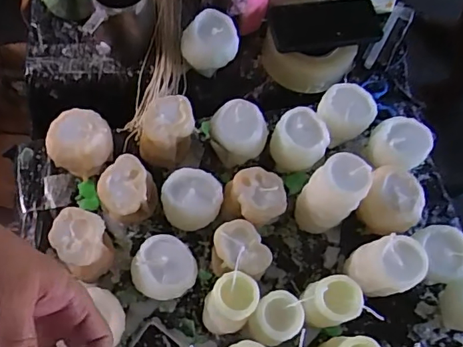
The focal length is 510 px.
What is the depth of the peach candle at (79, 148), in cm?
67.0
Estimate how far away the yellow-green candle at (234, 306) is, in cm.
59.9
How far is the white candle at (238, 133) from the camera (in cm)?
68.2
